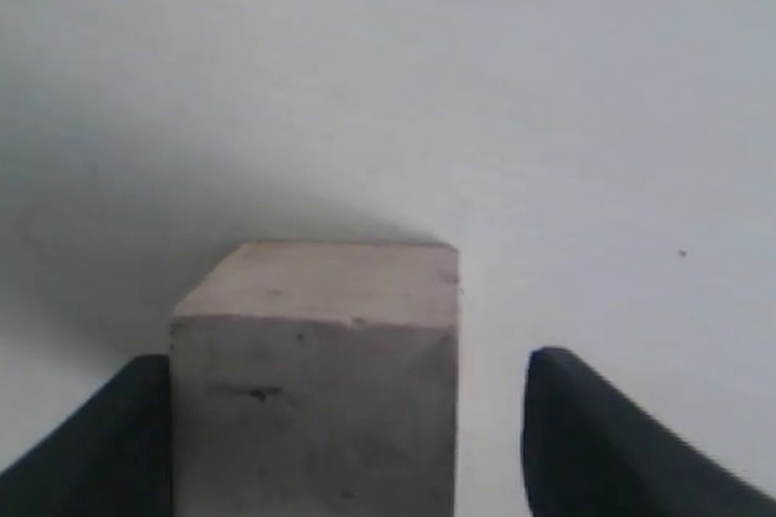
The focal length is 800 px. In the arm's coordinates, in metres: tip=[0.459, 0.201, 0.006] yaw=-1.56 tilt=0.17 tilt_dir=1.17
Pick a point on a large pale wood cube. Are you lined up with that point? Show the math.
Large pale wood cube: pixel (315, 350)
Spot straight below the gripper: (352, 414)
Error right in the picture ≈ -0.003 m
Error up in the picture ≈ 0.019 m
Picture right, in the arm's axes = (cos(yaw), sin(yaw)) = (cos(-1.56), sin(-1.56)) = (0.011, -1.000)
Picture up, in the arm's axes = (-sin(yaw), cos(yaw)) = (1.000, 0.011)
Move = error right × picture right + error up × picture up = -0.003 × (0.011, -1.000) + 0.019 × (1.000, 0.011) = (0.019, 0.003) m
New position = tip + move = (0.459, 0.201) + (0.019, 0.003) = (0.478, 0.204) m
Length of the move = √(0.019² + 0.003²) = 0.019 m
Lined up (within 0.02 m)? 0.019 < 0.02, so yes
